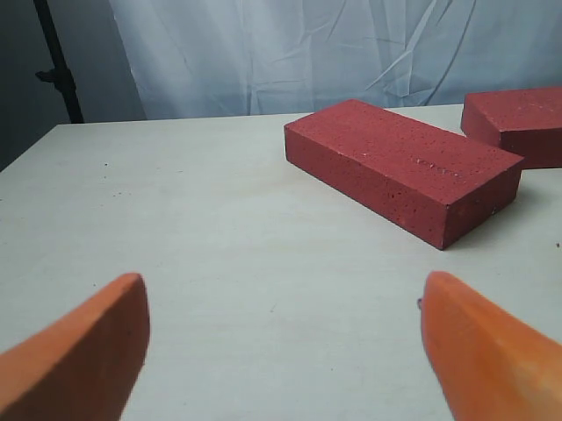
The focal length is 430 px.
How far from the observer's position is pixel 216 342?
1.111ft

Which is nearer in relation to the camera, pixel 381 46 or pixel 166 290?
pixel 166 290

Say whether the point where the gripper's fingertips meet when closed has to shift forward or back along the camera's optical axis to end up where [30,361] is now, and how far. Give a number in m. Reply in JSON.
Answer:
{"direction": "back", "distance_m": 0.044}

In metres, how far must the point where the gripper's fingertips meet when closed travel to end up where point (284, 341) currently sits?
0.229

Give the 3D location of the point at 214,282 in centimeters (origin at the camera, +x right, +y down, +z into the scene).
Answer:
(-5.9, 8.4, 39.4)

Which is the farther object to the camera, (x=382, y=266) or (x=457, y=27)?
(x=457, y=27)

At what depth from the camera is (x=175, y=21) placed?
29.53 inches

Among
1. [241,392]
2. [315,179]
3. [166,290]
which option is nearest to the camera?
[241,392]

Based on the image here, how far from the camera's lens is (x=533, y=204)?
45.4 cm

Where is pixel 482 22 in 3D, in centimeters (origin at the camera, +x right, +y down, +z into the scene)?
(32.9, -27.4, 70.8)

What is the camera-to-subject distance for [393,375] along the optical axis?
302mm

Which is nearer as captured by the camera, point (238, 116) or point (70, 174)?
point (70, 174)

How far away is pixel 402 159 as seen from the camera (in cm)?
44.0

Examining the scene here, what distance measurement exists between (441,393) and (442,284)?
0.737 ft

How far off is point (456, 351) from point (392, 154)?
368mm

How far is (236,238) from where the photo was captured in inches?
17.63

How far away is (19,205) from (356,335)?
0.443 metres

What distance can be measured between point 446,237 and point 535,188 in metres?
0.160

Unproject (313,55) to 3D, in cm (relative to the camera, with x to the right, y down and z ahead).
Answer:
(5.9, -23.7, 75.7)

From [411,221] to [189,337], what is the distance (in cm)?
22.9

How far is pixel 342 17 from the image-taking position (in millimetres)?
721

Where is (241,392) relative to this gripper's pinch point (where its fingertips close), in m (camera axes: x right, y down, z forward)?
(-0.028, 0.108, 0.182)

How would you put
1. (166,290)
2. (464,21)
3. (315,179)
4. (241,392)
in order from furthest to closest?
(464,21) → (315,179) → (166,290) → (241,392)

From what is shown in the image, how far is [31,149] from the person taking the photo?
0.685 metres

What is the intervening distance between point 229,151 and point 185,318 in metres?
0.313

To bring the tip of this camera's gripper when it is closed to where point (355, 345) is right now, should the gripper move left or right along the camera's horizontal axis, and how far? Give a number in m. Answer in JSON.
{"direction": "right", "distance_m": 0.055}

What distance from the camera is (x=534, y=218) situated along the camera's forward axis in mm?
435
